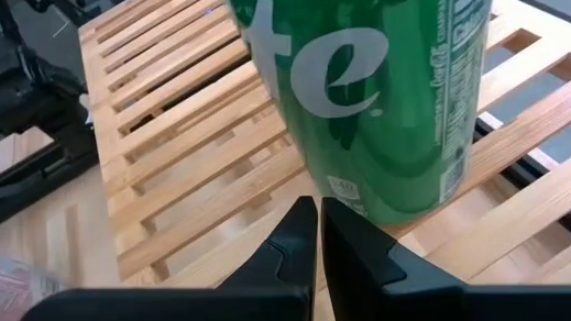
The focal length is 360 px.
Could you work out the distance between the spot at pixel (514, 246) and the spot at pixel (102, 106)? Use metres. Estimated: 0.26 m.
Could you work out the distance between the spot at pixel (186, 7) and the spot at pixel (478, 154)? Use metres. Estimated: 0.27 m.
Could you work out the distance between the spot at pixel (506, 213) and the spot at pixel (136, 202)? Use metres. Estimated: 0.18 m.
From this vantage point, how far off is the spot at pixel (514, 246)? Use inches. It's 5 in away.
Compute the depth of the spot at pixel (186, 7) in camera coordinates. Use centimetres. 31 cm, roughly.
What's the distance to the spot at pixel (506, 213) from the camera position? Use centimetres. The camera is 13 cm from the spot at pixel (506, 213).
